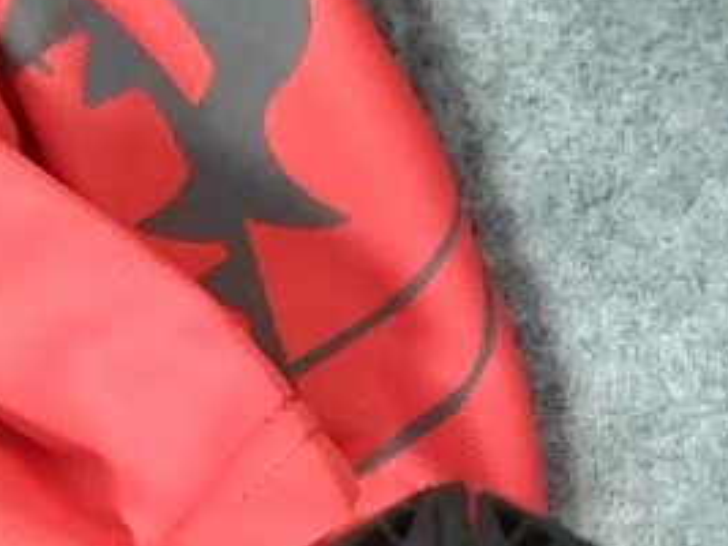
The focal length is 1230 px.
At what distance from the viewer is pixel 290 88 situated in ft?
0.66

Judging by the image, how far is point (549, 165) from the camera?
8.76 inches

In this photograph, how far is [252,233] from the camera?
0.21m

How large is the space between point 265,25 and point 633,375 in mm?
92

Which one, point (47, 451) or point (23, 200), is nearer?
point (23, 200)

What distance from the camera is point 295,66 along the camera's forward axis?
201 mm

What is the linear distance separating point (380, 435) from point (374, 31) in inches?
2.61

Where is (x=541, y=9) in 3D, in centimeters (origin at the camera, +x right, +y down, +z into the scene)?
(3.1, -4.7, 21.7)

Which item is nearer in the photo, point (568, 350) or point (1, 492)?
point (1, 492)

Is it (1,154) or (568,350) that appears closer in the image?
(1,154)

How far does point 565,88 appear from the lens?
219mm

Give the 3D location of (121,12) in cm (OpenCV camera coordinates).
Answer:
(-3.7, -4.0, 19.9)

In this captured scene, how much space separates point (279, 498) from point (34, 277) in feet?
0.16

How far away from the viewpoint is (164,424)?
0.648ft

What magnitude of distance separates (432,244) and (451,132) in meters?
0.03

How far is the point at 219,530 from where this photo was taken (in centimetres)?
19.4

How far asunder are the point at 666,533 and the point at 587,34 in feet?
0.32

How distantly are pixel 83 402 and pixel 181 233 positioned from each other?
31mm

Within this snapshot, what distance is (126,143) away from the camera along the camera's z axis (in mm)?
201

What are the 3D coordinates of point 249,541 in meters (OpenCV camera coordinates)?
(-0.017, 0.041, 0.192)

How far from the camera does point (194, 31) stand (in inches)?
7.89
